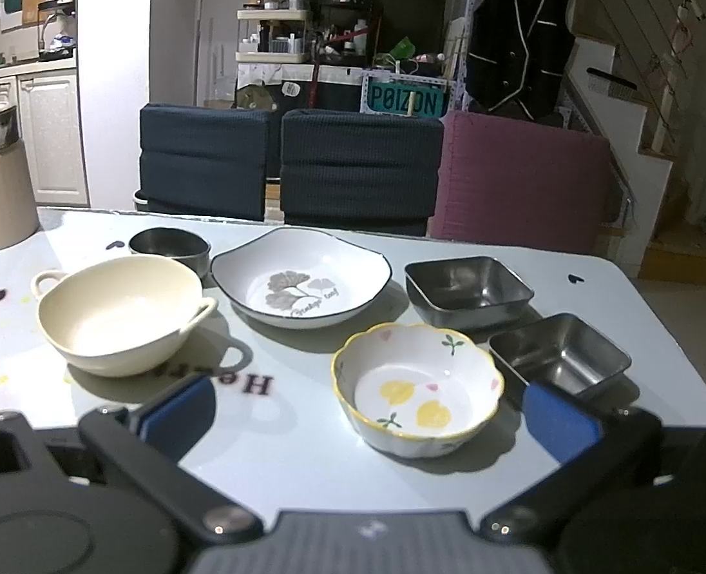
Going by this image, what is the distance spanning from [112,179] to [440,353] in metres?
2.206

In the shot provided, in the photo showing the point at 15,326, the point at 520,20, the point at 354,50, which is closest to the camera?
the point at 15,326

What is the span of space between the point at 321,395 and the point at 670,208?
2.759 m

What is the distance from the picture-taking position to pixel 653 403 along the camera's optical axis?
1.421 ft

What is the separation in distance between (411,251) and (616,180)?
184.9cm

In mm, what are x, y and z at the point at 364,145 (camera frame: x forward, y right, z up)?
(1039, 24, 318)

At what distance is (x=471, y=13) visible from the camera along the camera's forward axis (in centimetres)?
166.9

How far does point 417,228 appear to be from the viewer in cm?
116.0

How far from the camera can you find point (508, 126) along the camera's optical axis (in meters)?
1.741

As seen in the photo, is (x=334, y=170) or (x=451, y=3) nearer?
(x=334, y=170)

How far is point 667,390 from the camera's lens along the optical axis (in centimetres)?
45.1

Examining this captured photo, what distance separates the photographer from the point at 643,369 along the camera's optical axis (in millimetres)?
483

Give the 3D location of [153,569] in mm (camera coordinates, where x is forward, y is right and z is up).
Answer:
(45, -24, -33)

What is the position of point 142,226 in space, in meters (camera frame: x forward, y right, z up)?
(0.701, -0.335, 0.095)

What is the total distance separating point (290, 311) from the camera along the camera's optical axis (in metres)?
0.541

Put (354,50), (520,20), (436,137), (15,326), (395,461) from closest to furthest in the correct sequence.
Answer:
(395,461) < (15,326) < (436,137) < (520,20) < (354,50)

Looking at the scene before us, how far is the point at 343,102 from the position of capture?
1.991m

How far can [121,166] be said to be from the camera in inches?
82.45

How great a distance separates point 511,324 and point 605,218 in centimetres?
198.7

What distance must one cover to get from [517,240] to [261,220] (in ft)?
4.180

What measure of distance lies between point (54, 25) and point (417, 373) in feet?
9.034

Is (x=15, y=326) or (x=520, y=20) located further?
(x=520, y=20)

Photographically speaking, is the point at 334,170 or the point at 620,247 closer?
the point at 334,170
